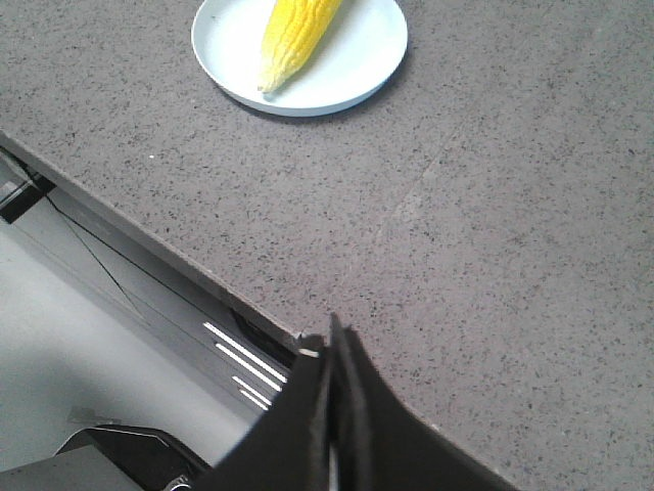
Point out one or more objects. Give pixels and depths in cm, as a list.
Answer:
- plate (358, 61): 43.9 cm

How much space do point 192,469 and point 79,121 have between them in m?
0.83

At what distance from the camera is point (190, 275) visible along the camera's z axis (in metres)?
0.36

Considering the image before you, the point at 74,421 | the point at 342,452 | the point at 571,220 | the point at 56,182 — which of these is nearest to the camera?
the point at 342,452

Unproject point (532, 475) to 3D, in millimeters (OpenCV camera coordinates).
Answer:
(116, 134, 281)

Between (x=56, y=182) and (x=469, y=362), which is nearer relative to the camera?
(x=469, y=362)

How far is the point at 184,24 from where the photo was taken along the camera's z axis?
1.520 feet

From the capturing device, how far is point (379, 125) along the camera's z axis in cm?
40.7

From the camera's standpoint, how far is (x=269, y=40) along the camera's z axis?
0.41m

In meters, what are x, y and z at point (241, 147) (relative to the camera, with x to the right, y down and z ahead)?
(-0.064, -0.067, 0.393)

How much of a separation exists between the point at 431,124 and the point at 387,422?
0.36 meters

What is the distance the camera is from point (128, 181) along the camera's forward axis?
37.5 cm

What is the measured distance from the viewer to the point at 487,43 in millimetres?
460

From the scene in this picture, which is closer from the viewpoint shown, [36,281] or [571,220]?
[571,220]

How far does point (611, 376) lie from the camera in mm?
309

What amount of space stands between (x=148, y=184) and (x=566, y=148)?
32.3 cm

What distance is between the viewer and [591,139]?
40.4 centimetres

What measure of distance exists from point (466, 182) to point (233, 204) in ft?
0.57
